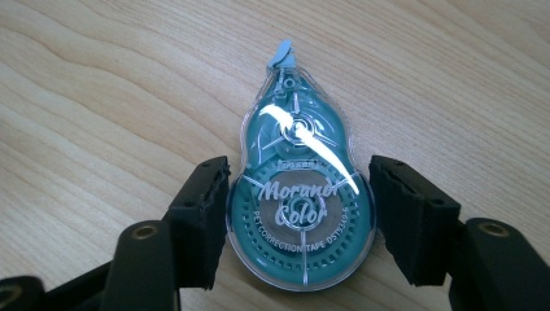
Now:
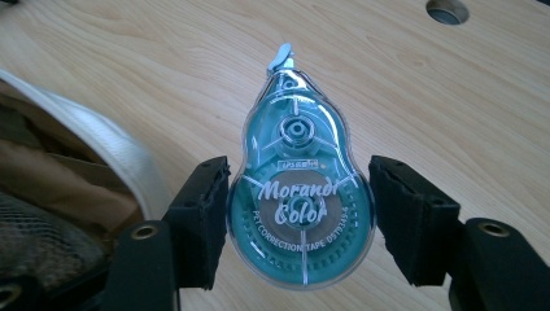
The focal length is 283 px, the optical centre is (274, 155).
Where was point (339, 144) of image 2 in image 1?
moved
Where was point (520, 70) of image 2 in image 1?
out of view
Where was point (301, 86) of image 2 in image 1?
moved
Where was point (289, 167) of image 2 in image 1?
moved
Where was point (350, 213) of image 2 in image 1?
moved
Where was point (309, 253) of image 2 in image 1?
moved
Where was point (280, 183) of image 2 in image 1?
moved
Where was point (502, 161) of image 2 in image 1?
out of view
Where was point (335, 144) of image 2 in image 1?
moved
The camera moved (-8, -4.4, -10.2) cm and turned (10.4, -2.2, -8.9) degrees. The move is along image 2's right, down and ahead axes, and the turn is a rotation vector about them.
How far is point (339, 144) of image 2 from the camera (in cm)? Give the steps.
Match in image 1: it moved, so can't triangulate
Depth by eye ≈ 8.9 cm
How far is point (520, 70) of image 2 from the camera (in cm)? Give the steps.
Match in image 1: out of view, so can't triangulate
Depth by eye ≈ 29.0 cm
